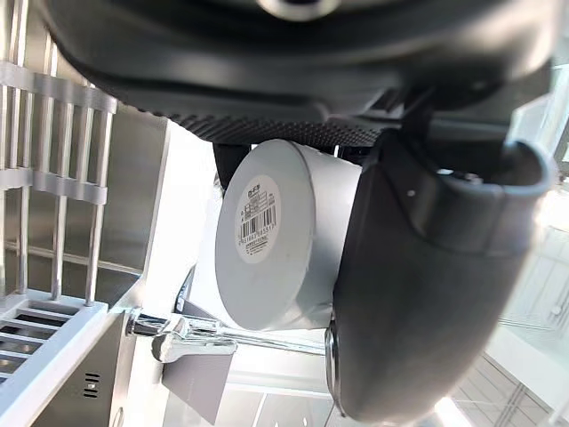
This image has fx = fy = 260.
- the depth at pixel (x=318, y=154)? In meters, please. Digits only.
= 0.085
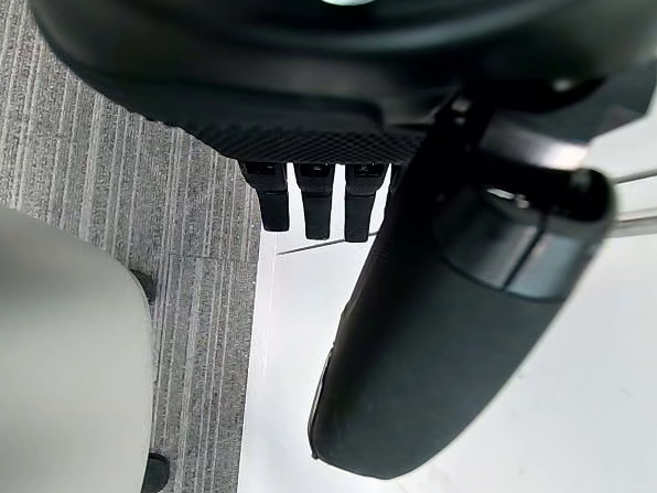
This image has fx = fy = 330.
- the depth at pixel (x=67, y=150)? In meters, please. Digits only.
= 0.531
